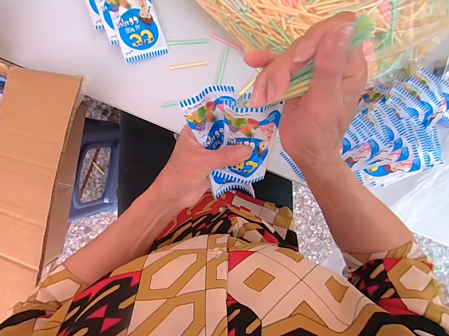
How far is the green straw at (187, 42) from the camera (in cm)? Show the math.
Opposite edges: (167, 43), (208, 41)
Actual size ≈ 6.4 cm
Size in the image = √((208 − 167)² + (43 − 41)²) = 41 px
Focal length ≈ 250 px
Depth = focal length × actual size / size in the image = 250 × 6.4 / 41 = 39.0 cm
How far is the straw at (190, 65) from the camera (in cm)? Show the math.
Opposite edges: (168, 68), (208, 62)
Actual size ≈ 6.2 cm
Size in the image = √((208 − 168)² + (68 − 62)²) = 40 px
Depth = focal length × actual size / size in the image = 250 × 6.2 / 40 = 38.8 cm
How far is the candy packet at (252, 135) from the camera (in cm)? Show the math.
Opposite edges: (253, 107), (240, 182)
Actual size ≈ 7.7 cm
Size in the image = √((253 − 240)² + (182 − 107)²) = 76 px
Depth = focal length × actual size / size in the image = 250 × 7.7 / 76 = 25.3 cm
